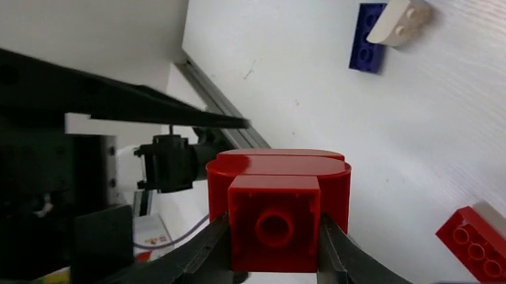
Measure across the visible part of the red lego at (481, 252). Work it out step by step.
Physical size: about 3.5 cm
Edge pixels: (467, 267), (499, 234)
Size in the image = sqrt((499 - 467)^2 + (267 - 234)^2) = 46 px
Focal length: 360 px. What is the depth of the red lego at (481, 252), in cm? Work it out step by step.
Distance from the camera = focal length * physical size / size in the image = 360 * 3.5 / 46 = 27.4 cm
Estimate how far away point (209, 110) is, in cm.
63.8
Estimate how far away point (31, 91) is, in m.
0.148
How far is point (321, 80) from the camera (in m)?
0.424
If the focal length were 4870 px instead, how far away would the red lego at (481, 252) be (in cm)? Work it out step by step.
Distance from the camera = focal length * physical size / size in the image = 4870 * 3.5 / 46 = 370.5 cm
